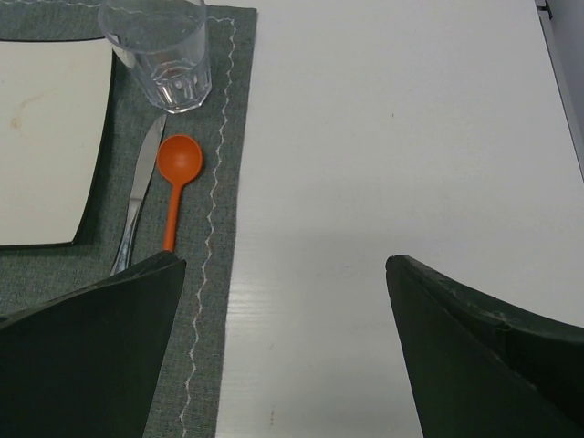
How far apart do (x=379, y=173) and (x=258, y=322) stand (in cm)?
17.5

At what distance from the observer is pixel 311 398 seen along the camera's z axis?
0.273 meters

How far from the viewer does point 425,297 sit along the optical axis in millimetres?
111

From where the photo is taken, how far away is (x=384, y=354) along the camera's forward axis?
287 mm

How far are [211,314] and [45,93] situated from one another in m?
0.268

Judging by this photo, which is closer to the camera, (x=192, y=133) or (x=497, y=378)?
(x=497, y=378)

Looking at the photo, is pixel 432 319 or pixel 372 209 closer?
pixel 432 319

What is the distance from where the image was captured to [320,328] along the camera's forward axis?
291 millimetres

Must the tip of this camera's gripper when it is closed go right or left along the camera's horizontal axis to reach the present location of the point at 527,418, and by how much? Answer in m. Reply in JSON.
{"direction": "right", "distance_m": 0.047}

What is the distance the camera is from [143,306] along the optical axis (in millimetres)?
109

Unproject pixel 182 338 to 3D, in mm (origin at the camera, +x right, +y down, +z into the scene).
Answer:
(-84, 97, 281)

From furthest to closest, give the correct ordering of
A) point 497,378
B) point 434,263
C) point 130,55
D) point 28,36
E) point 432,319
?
point 28,36
point 434,263
point 130,55
point 432,319
point 497,378

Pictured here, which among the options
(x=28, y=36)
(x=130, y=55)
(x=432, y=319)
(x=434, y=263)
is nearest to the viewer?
(x=432, y=319)

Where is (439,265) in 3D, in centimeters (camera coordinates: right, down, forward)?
(13.2, 4.4, 31.4)

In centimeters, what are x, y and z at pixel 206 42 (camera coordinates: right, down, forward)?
(-7.0, -14.6, 30.0)

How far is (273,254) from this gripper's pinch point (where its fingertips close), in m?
0.161

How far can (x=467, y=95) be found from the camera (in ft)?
1.243

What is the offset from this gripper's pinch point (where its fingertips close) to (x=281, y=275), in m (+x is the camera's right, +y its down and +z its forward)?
(-0.004, 0.031, 0.154)

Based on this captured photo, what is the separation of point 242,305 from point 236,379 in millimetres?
56

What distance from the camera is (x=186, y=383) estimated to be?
271mm

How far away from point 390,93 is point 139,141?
0.256 m

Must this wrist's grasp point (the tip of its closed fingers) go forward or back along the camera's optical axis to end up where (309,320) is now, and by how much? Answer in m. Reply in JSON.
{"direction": "forward", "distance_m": 0.143}

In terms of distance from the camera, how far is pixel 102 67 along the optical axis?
1.122ft

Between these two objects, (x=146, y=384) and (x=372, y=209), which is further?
(x=372, y=209)

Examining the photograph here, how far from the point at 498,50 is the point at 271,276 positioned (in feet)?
1.188

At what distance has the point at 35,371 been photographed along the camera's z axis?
63 mm

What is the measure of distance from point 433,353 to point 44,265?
31.1 centimetres
